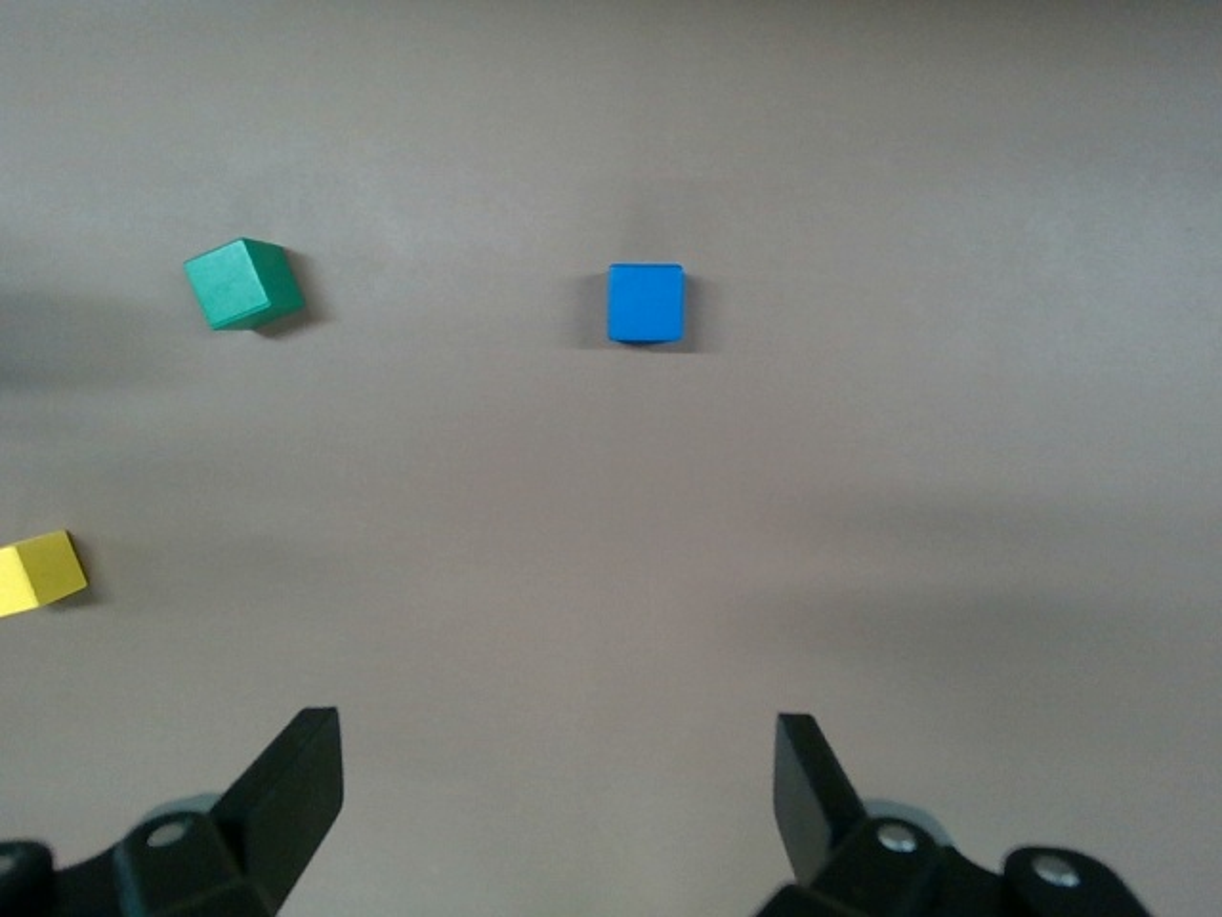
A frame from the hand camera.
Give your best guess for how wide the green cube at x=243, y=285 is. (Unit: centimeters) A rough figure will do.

Just about 7 centimeters.

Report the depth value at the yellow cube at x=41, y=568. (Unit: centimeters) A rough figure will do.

It's 57 centimeters away.

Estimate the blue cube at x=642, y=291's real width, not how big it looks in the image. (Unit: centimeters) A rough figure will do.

About 5 centimeters.

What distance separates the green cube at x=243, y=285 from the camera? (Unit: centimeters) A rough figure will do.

About 50 centimeters from the camera.

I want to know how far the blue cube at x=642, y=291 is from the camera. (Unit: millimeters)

I'd estimate 481 millimeters.

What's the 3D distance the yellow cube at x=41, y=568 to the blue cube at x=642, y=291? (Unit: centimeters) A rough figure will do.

They're about 51 centimeters apart.

